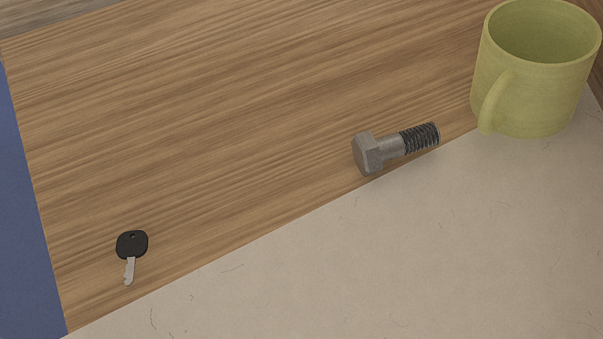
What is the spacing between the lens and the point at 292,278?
41.6 centimetres

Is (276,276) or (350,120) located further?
(350,120)

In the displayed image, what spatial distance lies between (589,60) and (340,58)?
8.51 inches

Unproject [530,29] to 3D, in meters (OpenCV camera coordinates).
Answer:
(0.189, -0.116, 0.496)

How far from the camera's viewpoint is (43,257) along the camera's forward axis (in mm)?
1189

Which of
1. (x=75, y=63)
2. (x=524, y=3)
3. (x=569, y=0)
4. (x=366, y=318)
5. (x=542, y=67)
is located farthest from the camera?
(x=75, y=63)

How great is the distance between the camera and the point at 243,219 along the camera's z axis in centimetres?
45.2

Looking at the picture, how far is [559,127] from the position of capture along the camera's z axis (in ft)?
1.57

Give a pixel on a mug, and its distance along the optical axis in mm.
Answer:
(530, 84), 438 mm

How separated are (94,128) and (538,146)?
1.222 ft

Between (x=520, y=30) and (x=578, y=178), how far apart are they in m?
0.13

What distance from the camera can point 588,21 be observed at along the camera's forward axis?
0.46 m

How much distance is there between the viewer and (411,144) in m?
0.46

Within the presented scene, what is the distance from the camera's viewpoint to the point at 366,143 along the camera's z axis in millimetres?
449

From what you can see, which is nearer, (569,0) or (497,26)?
(497,26)

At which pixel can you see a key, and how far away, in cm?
(131,251), 43.7 cm

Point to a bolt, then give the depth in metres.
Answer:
[391,146], 0.456 metres

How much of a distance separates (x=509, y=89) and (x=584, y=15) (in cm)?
8.3

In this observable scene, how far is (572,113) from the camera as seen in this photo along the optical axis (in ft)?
1.57

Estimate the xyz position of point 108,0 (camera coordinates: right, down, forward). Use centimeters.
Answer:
(-21.2, -18.6, 66.0)
